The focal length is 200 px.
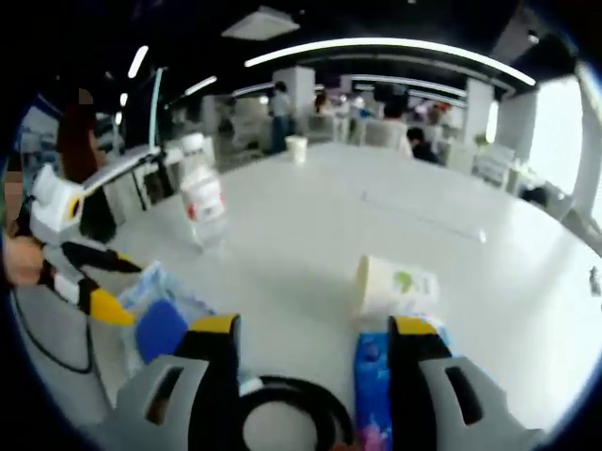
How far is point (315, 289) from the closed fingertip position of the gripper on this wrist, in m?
0.11

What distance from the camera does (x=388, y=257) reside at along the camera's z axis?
27.8cm

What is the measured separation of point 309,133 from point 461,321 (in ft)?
9.64

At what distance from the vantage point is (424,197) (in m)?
0.46

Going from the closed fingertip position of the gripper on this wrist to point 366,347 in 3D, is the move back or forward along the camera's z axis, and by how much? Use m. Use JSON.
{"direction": "forward", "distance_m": 0.033}

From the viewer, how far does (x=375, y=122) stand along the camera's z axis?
1.63 metres

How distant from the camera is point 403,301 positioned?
161mm

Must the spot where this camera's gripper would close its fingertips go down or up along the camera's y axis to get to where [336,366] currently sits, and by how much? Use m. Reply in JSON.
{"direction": "down", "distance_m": 0.071}

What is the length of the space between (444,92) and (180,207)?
5.41 metres

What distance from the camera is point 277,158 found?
2.492ft

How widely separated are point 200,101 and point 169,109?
709 mm

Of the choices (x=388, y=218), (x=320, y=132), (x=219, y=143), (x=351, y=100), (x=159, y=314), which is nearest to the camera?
(x=159, y=314)

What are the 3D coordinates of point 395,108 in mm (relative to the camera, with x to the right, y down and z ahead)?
(851, -1224, 1614)

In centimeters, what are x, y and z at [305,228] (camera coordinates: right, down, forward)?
(-0.9, -0.2, 34.1)

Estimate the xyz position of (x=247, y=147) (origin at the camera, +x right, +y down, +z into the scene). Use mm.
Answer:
(-1173, -1537, 3395)

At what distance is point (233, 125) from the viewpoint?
3.16 meters

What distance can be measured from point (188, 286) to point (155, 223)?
0.828ft

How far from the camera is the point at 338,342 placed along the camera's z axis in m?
0.18

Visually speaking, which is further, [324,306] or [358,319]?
[324,306]

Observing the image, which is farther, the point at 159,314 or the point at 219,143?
the point at 219,143

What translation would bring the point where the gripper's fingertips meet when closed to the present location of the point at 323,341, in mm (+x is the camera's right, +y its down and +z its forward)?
(1, 55, 50)

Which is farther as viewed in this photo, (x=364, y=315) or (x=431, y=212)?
(x=431, y=212)

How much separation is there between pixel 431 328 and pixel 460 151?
3.04 metres

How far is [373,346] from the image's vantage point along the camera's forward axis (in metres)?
0.16

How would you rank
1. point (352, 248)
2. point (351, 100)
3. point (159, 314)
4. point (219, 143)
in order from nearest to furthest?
point (159, 314)
point (352, 248)
point (351, 100)
point (219, 143)

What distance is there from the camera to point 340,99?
2.75 metres

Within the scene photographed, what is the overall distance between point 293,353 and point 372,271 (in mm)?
109
